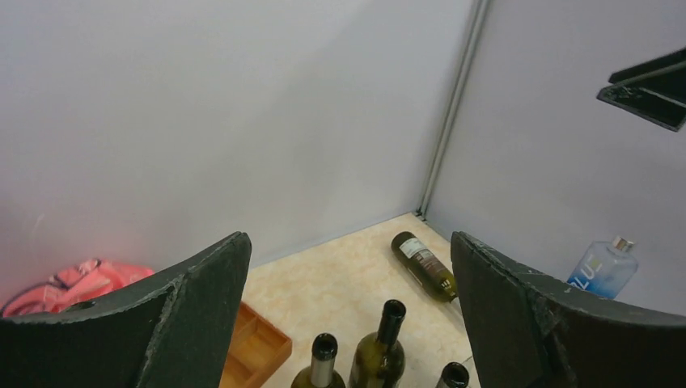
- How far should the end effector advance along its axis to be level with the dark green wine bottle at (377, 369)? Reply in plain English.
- Roughly 41mm ahead of the tips.
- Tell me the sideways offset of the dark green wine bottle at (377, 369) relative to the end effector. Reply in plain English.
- My estimate is 39mm right.
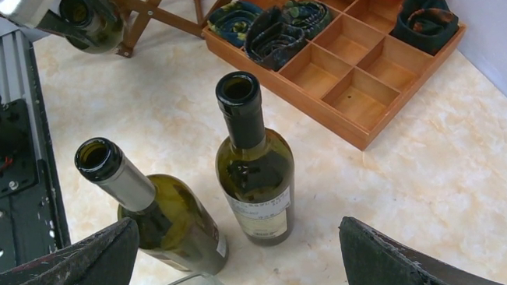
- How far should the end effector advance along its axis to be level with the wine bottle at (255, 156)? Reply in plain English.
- Roughly 115mm ahead of the tips.
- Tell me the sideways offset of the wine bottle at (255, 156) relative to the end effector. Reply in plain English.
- My estimate is 11mm right.
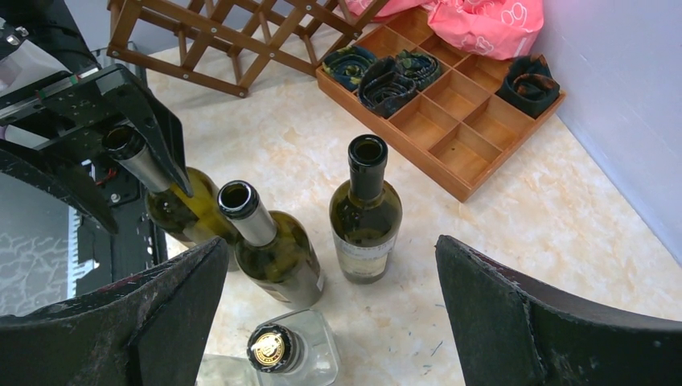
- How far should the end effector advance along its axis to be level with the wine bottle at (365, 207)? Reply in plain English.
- Roughly 117mm ahead of the tips.
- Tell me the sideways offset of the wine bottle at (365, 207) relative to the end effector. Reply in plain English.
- My estimate is 26mm right.
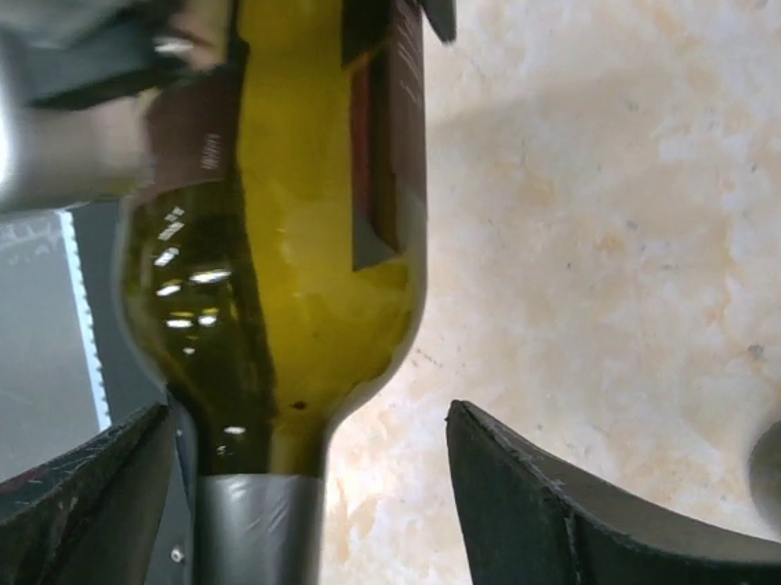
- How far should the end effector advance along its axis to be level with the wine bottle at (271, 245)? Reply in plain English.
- Roughly 5mm ahead of the tips.
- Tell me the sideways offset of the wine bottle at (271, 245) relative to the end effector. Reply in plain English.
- My estimate is 6mm left.
